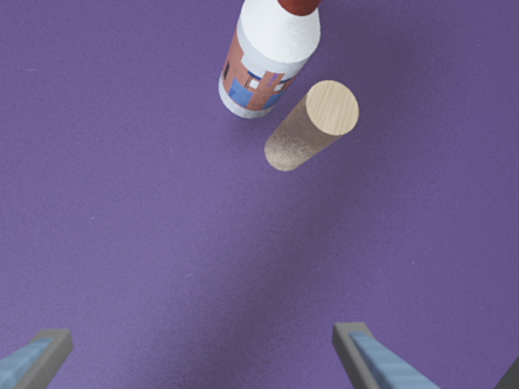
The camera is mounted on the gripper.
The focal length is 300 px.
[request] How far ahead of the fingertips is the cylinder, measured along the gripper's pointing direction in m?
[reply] ~0.140 m
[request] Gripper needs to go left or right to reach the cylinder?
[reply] right
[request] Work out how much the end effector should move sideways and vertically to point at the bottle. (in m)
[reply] right by 0.034 m and up by 0.106 m
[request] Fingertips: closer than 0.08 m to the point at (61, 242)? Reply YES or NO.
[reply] NO
